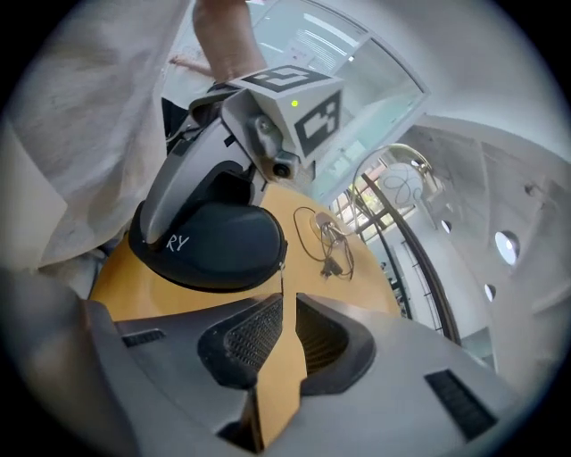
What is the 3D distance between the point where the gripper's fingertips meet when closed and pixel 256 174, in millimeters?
120

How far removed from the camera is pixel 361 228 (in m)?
1.33

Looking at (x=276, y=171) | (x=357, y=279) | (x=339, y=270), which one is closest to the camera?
(x=276, y=171)

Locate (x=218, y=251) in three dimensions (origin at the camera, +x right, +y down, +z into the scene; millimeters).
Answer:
(-51, 17, 93)

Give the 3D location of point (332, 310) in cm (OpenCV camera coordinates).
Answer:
(2.4, 4.2, 6.2)

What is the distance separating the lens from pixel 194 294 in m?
0.18

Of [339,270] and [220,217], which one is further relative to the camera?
[339,270]

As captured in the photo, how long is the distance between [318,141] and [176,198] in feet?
0.48

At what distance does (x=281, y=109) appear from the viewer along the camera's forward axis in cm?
8.3

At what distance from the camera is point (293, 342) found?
0.21 meters

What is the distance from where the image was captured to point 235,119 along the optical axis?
9.0 centimetres

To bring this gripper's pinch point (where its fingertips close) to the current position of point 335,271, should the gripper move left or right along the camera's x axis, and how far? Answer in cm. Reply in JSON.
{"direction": "right", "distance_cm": 15.4}

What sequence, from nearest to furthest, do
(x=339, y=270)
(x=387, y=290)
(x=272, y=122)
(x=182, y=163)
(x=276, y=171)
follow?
(x=182, y=163) → (x=272, y=122) → (x=276, y=171) → (x=339, y=270) → (x=387, y=290)

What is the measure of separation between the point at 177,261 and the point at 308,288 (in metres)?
0.28

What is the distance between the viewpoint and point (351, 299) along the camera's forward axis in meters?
0.36

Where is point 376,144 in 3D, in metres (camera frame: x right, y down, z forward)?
(1.091, -1.031, 1.312)

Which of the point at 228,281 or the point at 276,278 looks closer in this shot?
the point at 228,281

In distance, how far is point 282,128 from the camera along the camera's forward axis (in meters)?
0.10

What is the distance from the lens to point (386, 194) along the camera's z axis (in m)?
0.32

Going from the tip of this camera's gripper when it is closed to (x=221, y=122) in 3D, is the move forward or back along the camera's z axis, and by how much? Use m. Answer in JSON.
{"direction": "back", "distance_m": 0.021}

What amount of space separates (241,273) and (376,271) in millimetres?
694

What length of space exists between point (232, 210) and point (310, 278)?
285 millimetres

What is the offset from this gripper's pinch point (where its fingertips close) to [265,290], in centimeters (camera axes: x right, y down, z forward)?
(-3.4, 6.6, 13.9)

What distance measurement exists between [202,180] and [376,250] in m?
4.99

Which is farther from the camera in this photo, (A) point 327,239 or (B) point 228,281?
(A) point 327,239

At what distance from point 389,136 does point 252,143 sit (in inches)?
77.31

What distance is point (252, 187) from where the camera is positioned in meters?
0.14
